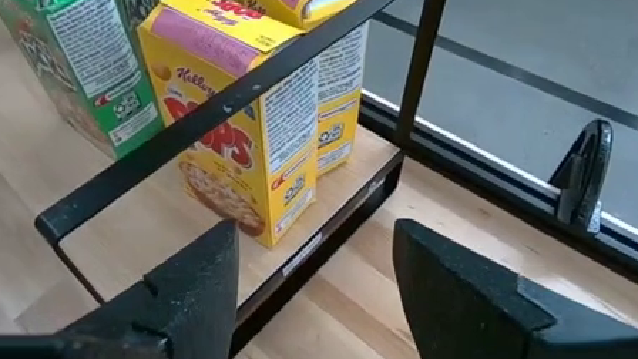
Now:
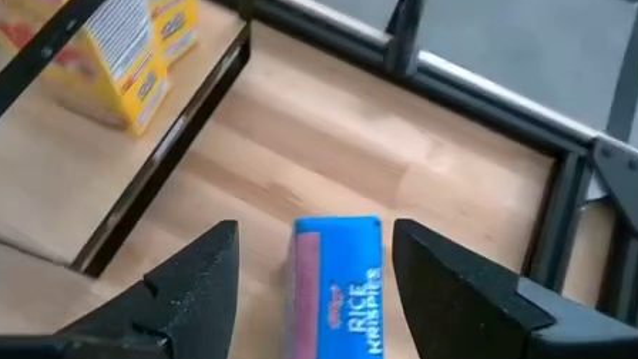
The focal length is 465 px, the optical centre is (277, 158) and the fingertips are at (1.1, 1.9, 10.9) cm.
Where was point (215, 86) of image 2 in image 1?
[356, 210]
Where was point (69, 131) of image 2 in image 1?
[201, 226]
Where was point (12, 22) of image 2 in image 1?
[183, 101]
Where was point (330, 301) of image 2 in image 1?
out of view
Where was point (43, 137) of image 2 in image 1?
[173, 226]
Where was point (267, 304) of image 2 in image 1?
out of view
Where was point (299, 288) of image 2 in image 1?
out of view
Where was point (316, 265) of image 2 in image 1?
out of view
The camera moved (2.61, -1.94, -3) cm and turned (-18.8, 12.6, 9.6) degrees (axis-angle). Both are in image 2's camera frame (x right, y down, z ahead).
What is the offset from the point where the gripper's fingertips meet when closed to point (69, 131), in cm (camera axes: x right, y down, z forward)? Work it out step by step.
In image 1: (201, 226)
Lens distortion: small
Without the rotation = (201, 226) rotated by (18.8, -12.6, -9.6) degrees = (90, 93)
Parallax in y = 93 - 131 = -38 px
Pixels from centre = 93 - 158 = -65 px
Depth = (focal length × move down - pixels from centre × move ahead) / parallax = (465 × (-1.94) - (-65) × (-3)) / (-38) = (-902.1 - 195) / (-38) = -1097.1 / (-38) = 28.9 cm
Right of the camera ≈ -13.1 cm
Down from the camera ≈ -1.7 cm
From the fingertips = (right, down, depth) - fingertips = (-13.1, -1.7, 28.9) - (1.1, 1.9, 10.9) = (-14.2, -3.6, 18.0) cm
Between the fingers? no
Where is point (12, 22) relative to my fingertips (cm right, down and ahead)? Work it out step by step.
In image 1: (183, 101)
Lens distortion: small
Without the rotation = (183, 101) rotated by (18.8, -12.6, -9.6) degrees = (29, -48)
Parallax in y = -48 - 22 = -70 px
Pixels from centre = -48 - 158 = -206 px
Depth = (focal length × move down - pixels from centre × move ahead) / parallax = (465 × (-1.94) - (-206) × (-3)) / (-70) = (-902.1 - 618) / (-70) = -1520.1 / (-70) = 21.7 cm
Right of the camera ≈ -12.5 cm
Down from the camera ≈ -6.5 cm
From the fingertips = (right, down, depth) - fingertips = (-12.5, -6.5, 21.7) - (1.1, 1.9, 10.9) = (-13.6, -8.4, 10.8) cm
Between the fingers? no
